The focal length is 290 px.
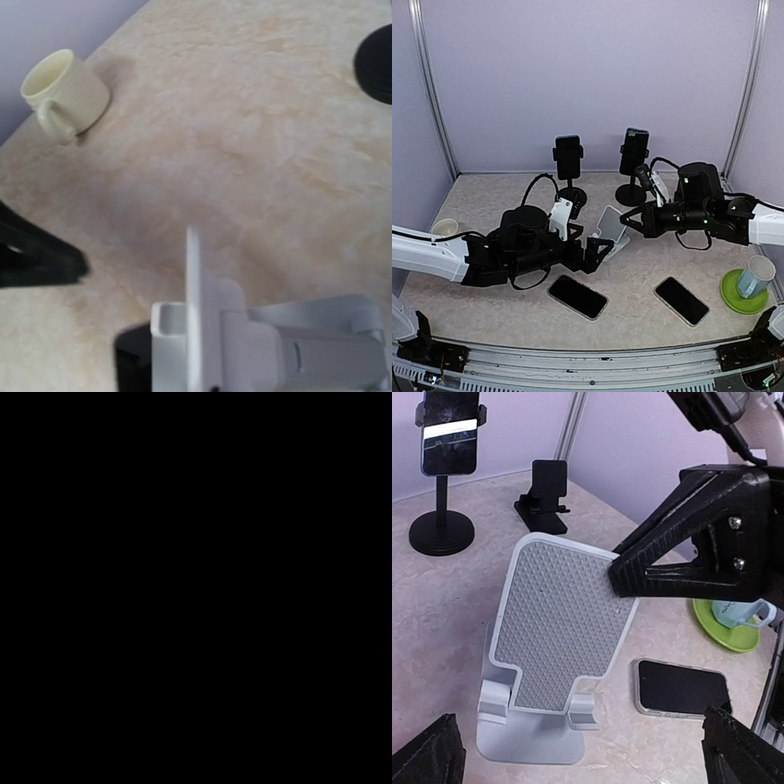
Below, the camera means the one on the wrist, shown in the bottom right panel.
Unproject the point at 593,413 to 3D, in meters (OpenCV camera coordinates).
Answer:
(0.017, -0.464, 0.673)

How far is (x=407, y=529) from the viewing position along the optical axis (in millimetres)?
416

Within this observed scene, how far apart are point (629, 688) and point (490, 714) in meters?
0.239

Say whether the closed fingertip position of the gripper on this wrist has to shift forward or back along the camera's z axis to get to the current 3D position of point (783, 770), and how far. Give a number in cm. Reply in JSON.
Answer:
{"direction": "back", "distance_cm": 4.3}

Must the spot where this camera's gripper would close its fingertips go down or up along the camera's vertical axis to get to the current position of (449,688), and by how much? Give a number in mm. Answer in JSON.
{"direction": "down", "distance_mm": 56}

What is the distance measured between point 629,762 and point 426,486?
61.2 cm

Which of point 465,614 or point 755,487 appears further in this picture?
point 465,614

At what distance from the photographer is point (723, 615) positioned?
451 millimetres

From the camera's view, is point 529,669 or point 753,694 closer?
point 529,669

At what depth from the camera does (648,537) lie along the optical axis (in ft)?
0.416

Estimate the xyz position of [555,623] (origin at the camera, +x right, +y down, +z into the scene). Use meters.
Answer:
(-0.015, 0.016, 0.132)

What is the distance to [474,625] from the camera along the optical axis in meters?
0.335

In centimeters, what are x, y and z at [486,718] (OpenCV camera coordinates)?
(-5.0, 6.4, 12.6)

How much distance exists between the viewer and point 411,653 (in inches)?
10.99

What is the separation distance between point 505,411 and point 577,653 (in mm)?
618

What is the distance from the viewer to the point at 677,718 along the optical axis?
32.1 cm

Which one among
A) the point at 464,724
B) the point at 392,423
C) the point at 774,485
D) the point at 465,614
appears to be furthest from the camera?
the point at 392,423

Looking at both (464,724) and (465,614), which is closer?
(464,724)

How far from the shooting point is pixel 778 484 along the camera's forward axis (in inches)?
4.21

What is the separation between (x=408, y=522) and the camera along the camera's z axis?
430 mm

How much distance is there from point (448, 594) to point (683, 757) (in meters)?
0.359

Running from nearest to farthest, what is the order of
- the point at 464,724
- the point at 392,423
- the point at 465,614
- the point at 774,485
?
the point at 774,485 → the point at 464,724 → the point at 465,614 → the point at 392,423

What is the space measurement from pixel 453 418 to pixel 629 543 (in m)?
0.289

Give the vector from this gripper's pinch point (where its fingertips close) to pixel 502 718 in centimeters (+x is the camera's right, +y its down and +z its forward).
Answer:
(-4.0, 1.4, 3.4)

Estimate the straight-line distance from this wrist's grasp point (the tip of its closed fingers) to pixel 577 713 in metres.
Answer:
0.063

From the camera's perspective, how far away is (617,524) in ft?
2.018

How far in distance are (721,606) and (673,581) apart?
14.68 inches
